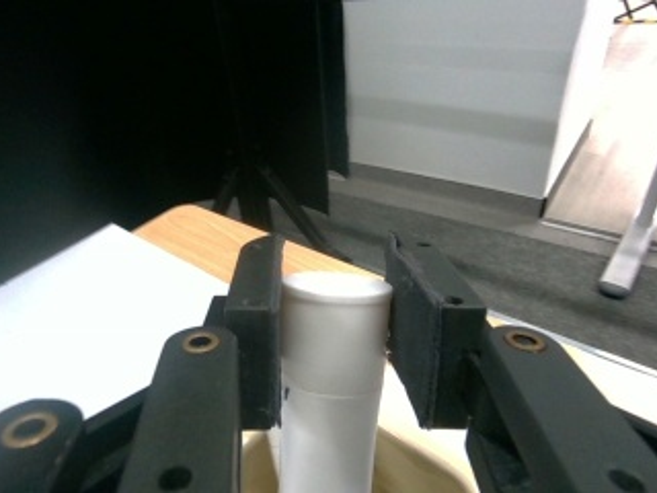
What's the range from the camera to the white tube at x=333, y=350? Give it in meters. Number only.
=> 0.09
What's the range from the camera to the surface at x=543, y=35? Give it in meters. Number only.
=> 1.28
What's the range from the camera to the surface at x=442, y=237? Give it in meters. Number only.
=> 1.53
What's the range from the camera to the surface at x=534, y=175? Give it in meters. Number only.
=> 1.51
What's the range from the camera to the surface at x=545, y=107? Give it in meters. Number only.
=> 1.38
